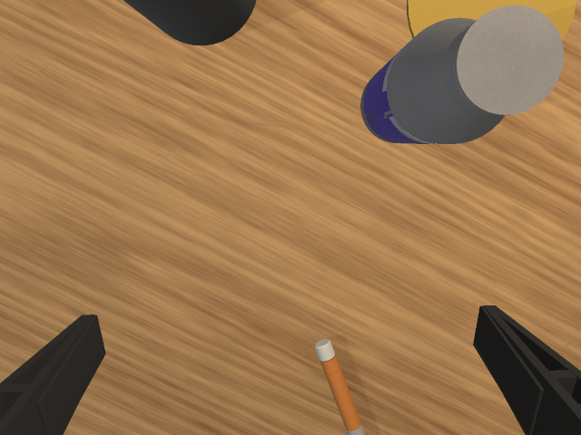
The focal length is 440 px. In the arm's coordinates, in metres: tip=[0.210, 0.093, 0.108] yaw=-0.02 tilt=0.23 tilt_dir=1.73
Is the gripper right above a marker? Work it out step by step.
Marker: at (339, 387)
Spot straight below the gripper: (299, 210)
Offset right in the image ~ 0.025 m
Offset up in the image ~ -0.119 m
Image right, in the arm's axes = (cos(yaw), sin(yaw)) = (cos(-0.02), sin(-0.02)) = (1.000, -0.020)
Image up, in the arm's axes = (-sin(yaw), cos(yaw)) = (0.020, 1.000)
Move = offset right * image right + offset up * image up = 0.025 * (1.000, -0.020) + (-0.119) * (0.020, 1.000) = (0.023, -0.119) m
New position = tip + move = (0.210, 0.093) + (0.023, -0.119) = (0.233, -0.026) m
Distance to move = sqrt(0.023**2 + (-0.119)**2) = 0.121 m
Lined up (within 0.02 m)? 0.121 >= 0.02, so no
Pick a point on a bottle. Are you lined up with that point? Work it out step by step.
Bottle: at (468, 77)
Spot straight below the gripper: (299, 210)
Offset right in the image ~ 0.052 m
Offset up in the image ~ 0.062 m
Image right, in the arm's axes = (cos(yaw), sin(yaw)) = (cos(-0.02), sin(-0.02)) = (1.000, -0.020)
Image up, in the arm's axes = (-sin(yaw), cos(yaw)) = (0.020, 1.000)
Move = offset right * image right + offset up * image up = 0.052 * (1.000, -0.020) + 0.062 * (0.020, 1.000) = (0.053, 0.061) m
New position = tip + move = (0.210, 0.093) + (0.053, 0.061) = (0.263, 0.154) m
Distance to move = sqrt(0.053**2 + 0.061**2) = 0.081 m
Lined up (within 0.02 m)? 0.081 >= 0.02, so no
